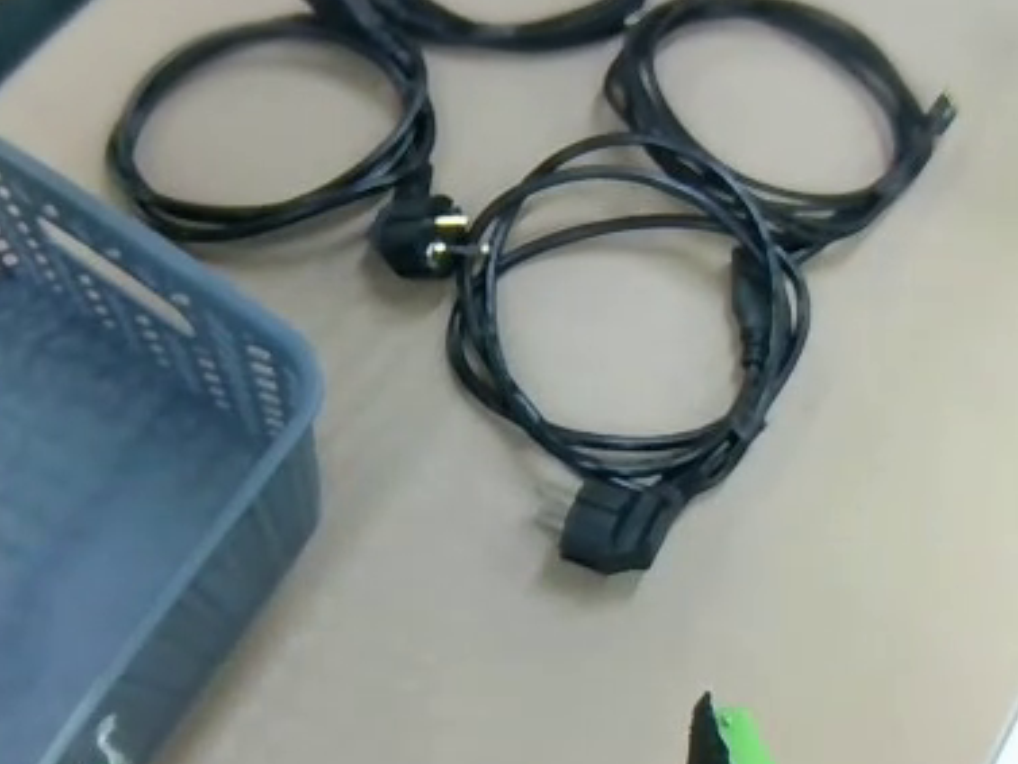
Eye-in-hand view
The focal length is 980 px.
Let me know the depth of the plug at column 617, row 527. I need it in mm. 374 mm
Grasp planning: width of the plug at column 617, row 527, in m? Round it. 0.04 m
